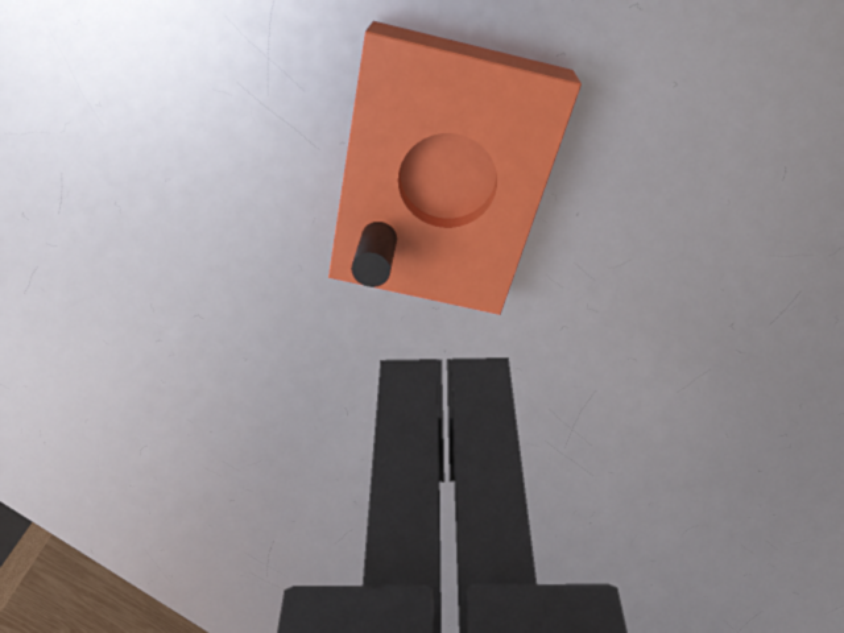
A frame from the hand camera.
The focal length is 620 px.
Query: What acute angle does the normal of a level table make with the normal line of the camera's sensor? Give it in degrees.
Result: Approximately 34°.
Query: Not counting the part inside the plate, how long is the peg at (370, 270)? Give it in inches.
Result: Approximately 1 inch.
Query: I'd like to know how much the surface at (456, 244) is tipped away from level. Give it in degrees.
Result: Approximately 0°.
